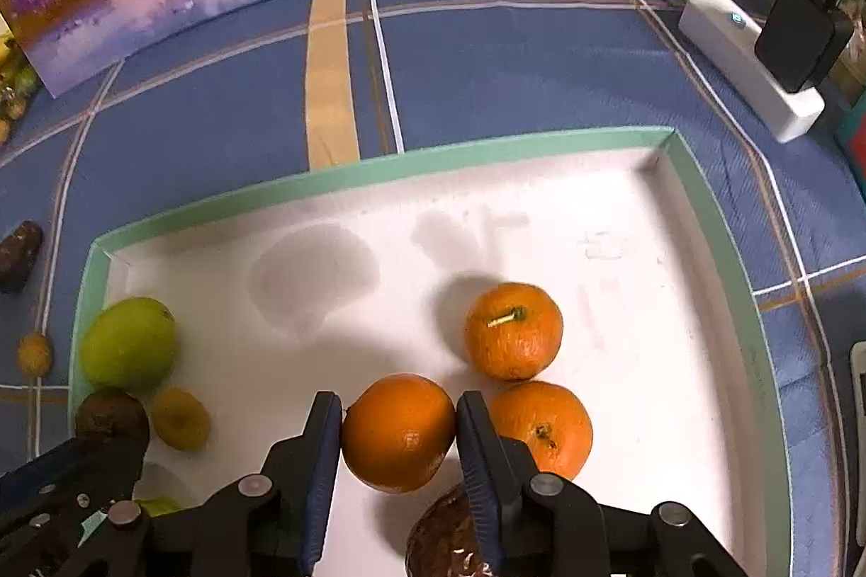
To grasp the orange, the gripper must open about 2.8 centimetres.
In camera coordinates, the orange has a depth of 10.2 centimetres.
